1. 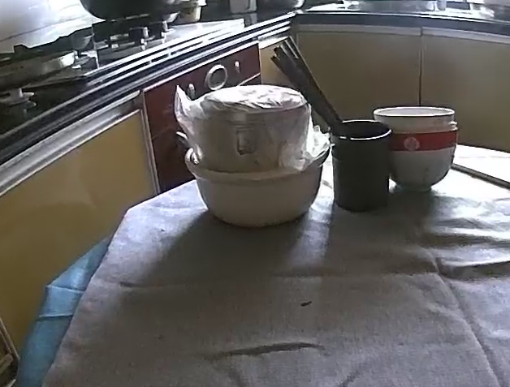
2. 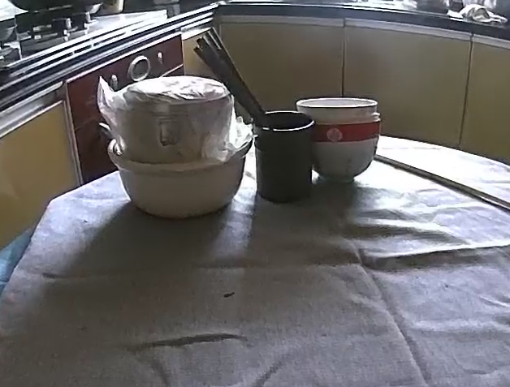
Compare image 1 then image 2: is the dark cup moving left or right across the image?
left

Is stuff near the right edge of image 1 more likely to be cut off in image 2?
no

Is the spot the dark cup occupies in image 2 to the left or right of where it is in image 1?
left

